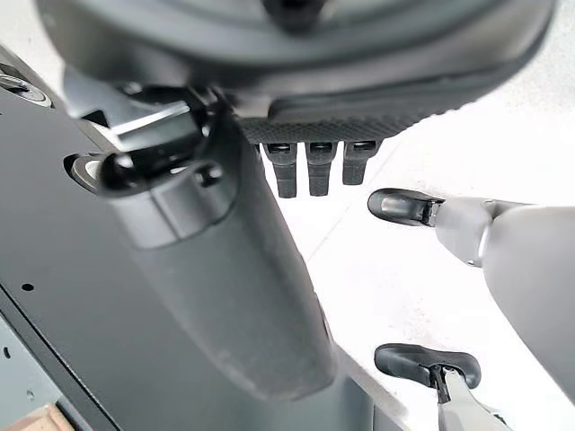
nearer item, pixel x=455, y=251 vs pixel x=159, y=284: pixel x=159, y=284
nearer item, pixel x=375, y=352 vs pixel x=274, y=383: pixel x=274, y=383
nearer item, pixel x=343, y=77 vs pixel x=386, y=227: pixel x=343, y=77
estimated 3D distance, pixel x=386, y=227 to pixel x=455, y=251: 0.254 meters
